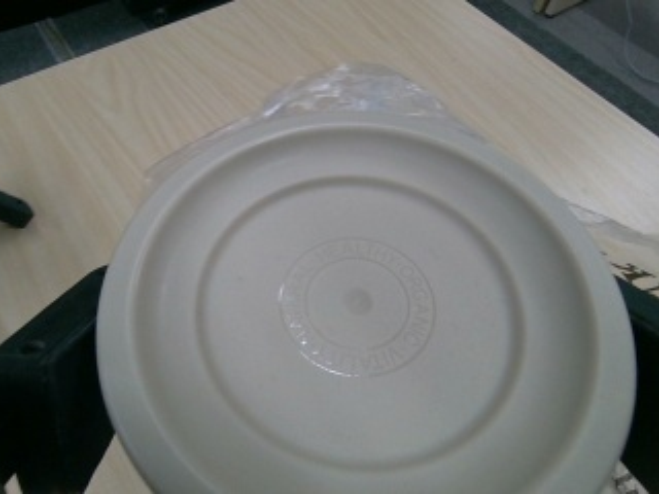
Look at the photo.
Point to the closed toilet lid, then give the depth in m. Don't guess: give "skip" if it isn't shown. skip
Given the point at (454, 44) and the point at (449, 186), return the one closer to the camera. the point at (449, 186)
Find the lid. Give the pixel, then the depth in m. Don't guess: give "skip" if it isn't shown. (363, 309), 0.072 metres
